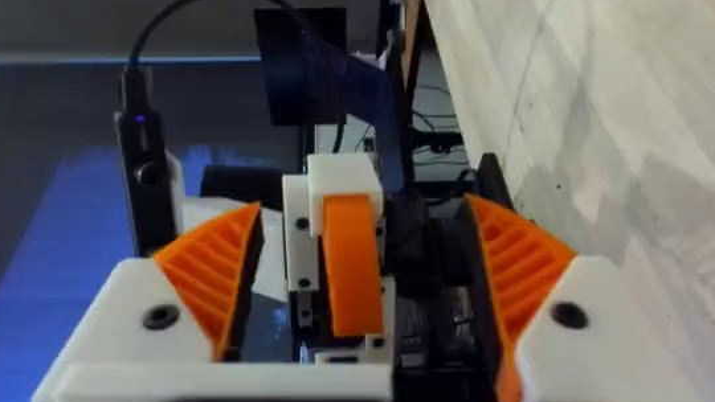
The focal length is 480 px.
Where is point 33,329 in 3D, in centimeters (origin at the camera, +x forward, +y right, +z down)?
(255.0, -170.8, 68.2)

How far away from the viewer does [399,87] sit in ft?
3.375

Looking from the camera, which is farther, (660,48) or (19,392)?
(19,392)

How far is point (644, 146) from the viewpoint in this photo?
0.266 meters

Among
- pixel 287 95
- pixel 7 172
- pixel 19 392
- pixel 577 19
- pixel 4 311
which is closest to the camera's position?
pixel 577 19

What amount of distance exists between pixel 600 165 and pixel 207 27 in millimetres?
3532

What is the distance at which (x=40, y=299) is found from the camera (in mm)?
2633

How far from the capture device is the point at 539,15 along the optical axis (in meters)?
0.387

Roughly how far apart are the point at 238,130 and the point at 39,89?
1.474 metres

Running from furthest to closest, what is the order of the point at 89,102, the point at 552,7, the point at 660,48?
1. the point at 89,102
2. the point at 552,7
3. the point at 660,48

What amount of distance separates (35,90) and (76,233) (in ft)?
4.164

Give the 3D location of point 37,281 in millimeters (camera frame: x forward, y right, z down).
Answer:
(2684, -1781, 446)

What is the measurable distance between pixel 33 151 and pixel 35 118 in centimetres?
29.0

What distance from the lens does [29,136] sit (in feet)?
10.387

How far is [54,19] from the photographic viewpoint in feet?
10.126

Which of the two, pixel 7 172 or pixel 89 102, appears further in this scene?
pixel 89 102

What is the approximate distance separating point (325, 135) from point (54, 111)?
217.0 cm

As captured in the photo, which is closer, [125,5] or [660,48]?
[660,48]

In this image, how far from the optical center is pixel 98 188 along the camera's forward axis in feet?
9.890

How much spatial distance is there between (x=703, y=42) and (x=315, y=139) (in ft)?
7.055

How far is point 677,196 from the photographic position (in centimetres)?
24.1

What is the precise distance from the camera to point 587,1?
31.8cm

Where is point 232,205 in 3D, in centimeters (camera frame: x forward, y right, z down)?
(33.7, -8.7, 0.3)
